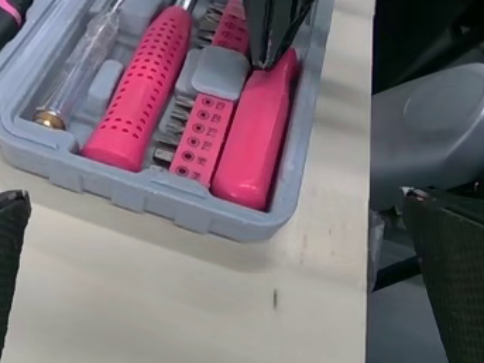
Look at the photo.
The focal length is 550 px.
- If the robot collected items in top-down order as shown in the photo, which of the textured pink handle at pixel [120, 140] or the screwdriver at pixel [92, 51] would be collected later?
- the textured pink handle
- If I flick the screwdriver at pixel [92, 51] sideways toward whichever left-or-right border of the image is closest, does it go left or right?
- left
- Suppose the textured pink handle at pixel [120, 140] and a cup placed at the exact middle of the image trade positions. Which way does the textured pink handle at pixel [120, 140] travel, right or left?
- right
